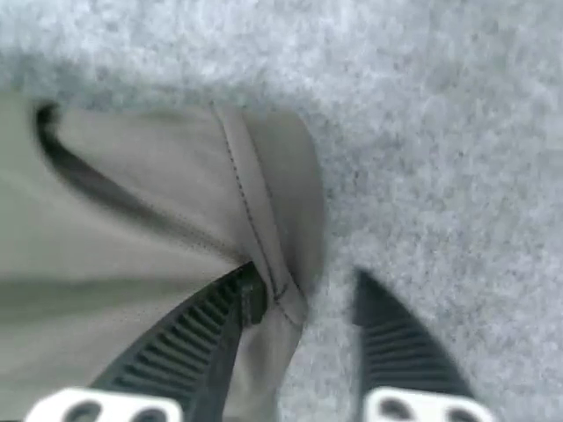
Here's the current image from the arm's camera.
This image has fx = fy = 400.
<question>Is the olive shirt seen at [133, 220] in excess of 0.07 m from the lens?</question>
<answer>Yes</answer>
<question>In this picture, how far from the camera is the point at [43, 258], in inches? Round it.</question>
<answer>Around 5 in</answer>
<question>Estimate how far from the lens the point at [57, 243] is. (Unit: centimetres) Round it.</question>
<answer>Around 12 cm</answer>
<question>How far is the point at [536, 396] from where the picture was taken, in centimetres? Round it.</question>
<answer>Around 16 cm</answer>
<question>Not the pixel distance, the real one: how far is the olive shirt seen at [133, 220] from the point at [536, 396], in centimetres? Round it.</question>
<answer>Around 17 cm</answer>
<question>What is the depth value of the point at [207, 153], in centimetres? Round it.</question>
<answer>Around 12 cm</answer>
